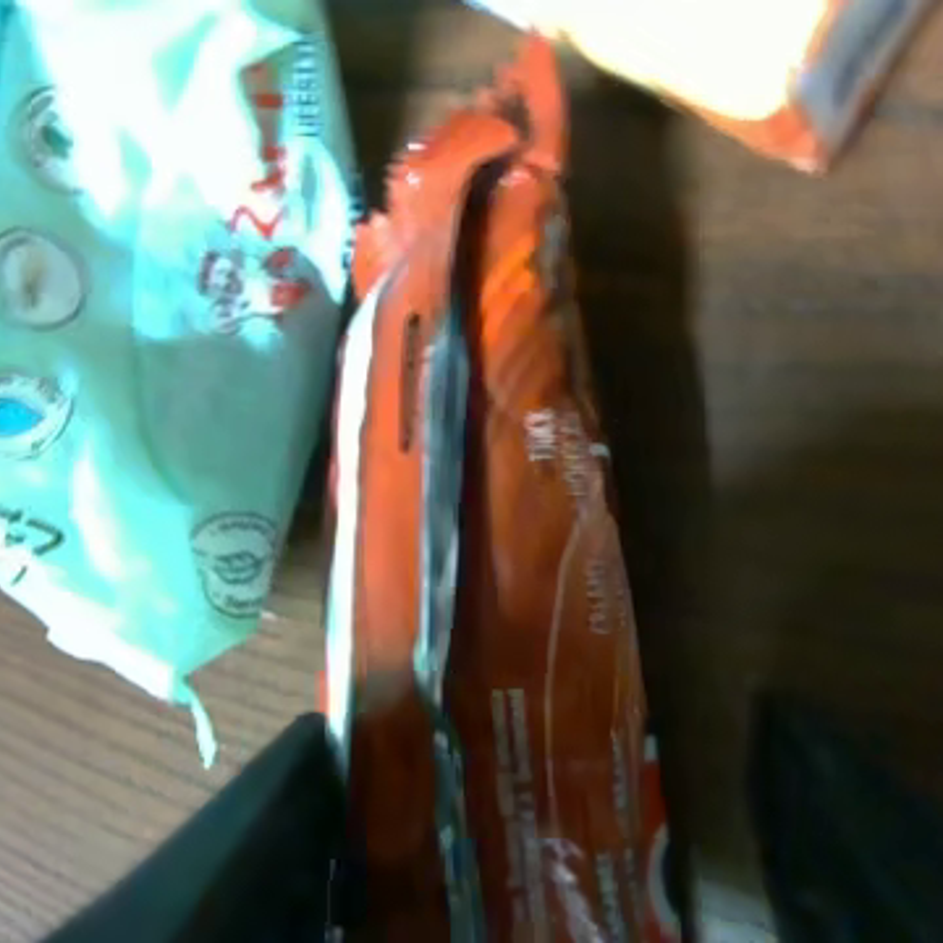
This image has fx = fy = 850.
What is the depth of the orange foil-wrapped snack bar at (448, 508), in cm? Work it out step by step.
Physical size: about 2.8 cm
Opposite edges: (335, 522), (608, 489)
Size in pixels = sqrt((608 - 335)^2 + (522 - 489)^2) = 275 px
Distance from the camera = focal length * physical size / size in pixels = 850 * 2.8 / 275 = 8.7 cm
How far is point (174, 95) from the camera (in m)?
0.100
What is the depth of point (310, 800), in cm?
8.1
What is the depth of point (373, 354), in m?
0.085
